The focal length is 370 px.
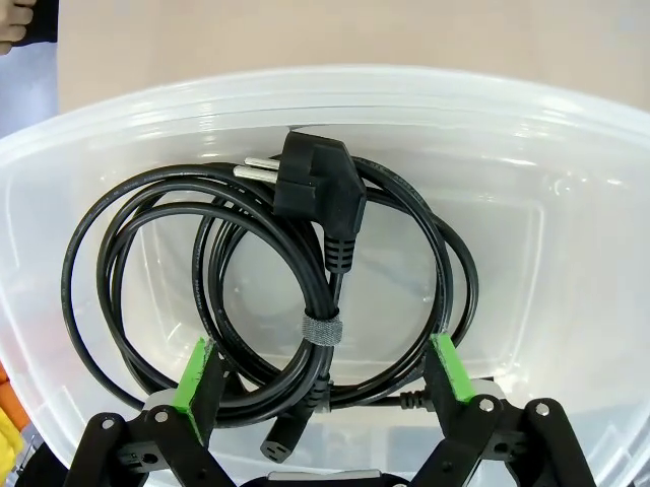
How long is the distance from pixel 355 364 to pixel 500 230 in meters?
0.119

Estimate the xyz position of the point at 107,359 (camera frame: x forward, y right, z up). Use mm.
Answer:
(215, -150, -75)

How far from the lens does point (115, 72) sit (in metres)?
0.188

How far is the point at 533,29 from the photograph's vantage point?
0.152m

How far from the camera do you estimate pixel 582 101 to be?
0.071 m

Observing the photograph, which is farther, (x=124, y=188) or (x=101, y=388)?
(x=101, y=388)

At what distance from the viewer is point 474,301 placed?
18.5cm

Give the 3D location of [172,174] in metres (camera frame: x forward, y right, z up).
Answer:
(0.168, -0.075, 0.038)

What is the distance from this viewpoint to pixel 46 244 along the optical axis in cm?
16.2

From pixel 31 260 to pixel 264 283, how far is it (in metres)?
0.136

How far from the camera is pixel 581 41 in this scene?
5.83 inches

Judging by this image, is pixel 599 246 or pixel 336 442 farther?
pixel 336 442

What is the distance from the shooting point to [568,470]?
6.3 cm

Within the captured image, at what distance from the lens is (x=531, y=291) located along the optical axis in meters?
0.197

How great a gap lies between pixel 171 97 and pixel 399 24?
137 millimetres

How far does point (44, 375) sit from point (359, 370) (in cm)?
19.6
